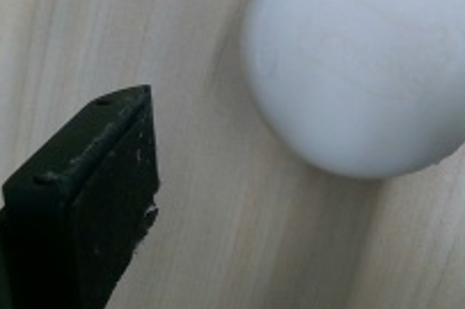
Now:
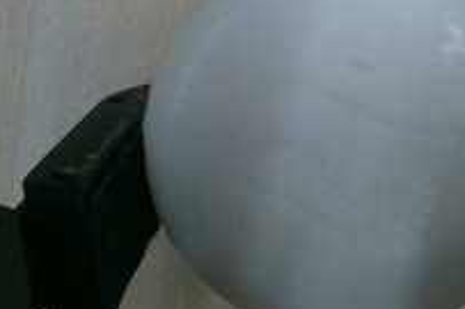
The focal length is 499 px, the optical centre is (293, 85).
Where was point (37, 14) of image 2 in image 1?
out of view
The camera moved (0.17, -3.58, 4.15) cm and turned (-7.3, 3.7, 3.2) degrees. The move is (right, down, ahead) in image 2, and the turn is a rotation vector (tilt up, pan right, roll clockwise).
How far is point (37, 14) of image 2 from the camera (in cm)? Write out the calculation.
Same point in image 1: out of view, so can't triangulate
Estimated depth ≈ 10.5 cm
